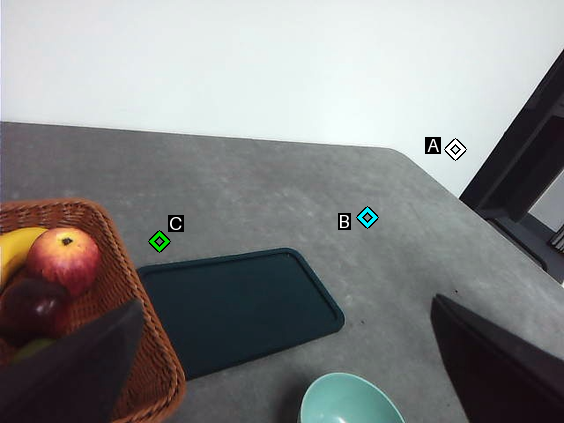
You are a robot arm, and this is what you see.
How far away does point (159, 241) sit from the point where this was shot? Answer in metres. ~0.572 metres.
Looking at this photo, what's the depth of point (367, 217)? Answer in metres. ~0.855 metres.
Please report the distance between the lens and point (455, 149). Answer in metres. ~1.401 metres.
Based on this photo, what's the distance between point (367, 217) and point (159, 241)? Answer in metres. ~0.455 metres.
